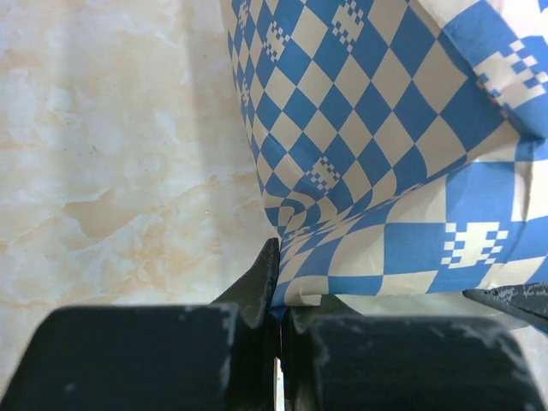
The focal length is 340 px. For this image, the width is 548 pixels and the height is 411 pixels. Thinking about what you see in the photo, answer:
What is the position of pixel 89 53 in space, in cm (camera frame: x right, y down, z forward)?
(-12.8, -10.4, 22.5)

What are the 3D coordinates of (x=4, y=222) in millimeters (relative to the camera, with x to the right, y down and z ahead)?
(-158, 9, 191)

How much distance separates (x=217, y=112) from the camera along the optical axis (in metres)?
0.258

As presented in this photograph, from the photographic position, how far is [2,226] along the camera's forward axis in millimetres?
190

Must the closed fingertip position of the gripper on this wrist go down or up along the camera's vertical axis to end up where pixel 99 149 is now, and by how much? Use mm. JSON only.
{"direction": "up", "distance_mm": 56}

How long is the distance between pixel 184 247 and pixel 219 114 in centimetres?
10.5

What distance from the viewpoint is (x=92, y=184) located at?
0.699 ft

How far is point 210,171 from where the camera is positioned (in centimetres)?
24.8

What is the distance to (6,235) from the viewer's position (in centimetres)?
19.0

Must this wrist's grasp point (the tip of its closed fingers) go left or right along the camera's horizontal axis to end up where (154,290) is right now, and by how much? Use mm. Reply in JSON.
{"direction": "left", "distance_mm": 82}

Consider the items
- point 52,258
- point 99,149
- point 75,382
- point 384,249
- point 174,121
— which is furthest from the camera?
point 174,121

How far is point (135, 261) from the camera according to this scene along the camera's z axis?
217mm

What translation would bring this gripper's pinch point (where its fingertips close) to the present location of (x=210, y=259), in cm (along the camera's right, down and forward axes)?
(-4.9, 1.9, 8.8)

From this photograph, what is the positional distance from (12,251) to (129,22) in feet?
0.567

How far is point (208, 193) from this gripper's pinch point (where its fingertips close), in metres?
0.112

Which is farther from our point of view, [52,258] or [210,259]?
[210,259]

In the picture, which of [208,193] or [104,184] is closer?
[104,184]

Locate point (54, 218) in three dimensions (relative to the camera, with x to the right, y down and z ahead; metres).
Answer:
(-0.136, 0.008, 0.201)

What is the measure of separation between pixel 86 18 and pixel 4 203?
13.5 cm

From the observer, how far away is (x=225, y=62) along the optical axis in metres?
0.268

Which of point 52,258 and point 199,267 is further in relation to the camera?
point 199,267

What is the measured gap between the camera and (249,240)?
252 mm

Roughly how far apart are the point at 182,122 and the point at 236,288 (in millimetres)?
184

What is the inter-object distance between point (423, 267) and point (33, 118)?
0.772ft

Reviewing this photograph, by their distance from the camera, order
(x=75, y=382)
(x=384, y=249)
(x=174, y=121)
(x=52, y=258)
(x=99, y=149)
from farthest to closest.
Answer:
1. (x=174, y=121)
2. (x=99, y=149)
3. (x=52, y=258)
4. (x=384, y=249)
5. (x=75, y=382)

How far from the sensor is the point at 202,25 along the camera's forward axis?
0.264 metres

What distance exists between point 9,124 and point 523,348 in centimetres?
50.2
